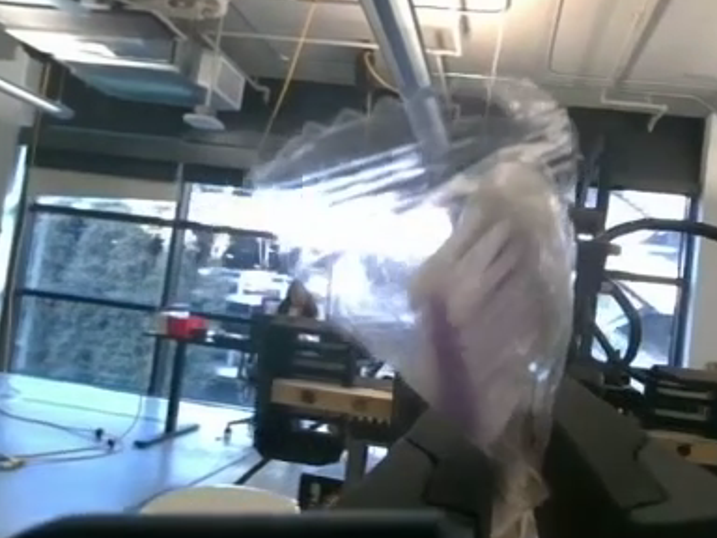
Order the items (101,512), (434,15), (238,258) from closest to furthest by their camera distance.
1. (101,512)
2. (434,15)
3. (238,258)

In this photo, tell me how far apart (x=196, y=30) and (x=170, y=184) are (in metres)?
1.191

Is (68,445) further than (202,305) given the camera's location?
No

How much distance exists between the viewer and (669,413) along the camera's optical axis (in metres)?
0.210

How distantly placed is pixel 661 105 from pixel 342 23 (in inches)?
97.01

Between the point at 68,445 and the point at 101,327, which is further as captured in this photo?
the point at 101,327

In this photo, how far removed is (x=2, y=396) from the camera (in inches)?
187.49

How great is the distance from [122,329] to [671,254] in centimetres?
430.0

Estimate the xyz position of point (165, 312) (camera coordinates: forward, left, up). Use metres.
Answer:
(4.643, 1.369, -0.320)

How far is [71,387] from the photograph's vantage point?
502.3 centimetres

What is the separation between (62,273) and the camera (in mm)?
5190

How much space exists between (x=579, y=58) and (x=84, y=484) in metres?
4.043

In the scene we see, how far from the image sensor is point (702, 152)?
4271 millimetres

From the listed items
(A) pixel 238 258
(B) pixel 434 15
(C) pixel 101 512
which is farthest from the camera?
(A) pixel 238 258

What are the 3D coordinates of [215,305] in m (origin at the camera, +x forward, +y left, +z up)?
(4.871, 1.068, -0.282)

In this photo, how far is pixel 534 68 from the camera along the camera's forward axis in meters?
4.332

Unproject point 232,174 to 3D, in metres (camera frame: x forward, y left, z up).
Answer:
(4.991, 0.963, 0.741)

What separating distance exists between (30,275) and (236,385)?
6.491 ft

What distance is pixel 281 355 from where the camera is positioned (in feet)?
0.779

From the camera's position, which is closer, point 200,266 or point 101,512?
point 101,512

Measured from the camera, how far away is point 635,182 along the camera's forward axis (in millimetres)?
4509

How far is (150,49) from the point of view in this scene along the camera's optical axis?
4.552 metres

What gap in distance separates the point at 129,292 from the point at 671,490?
5298mm
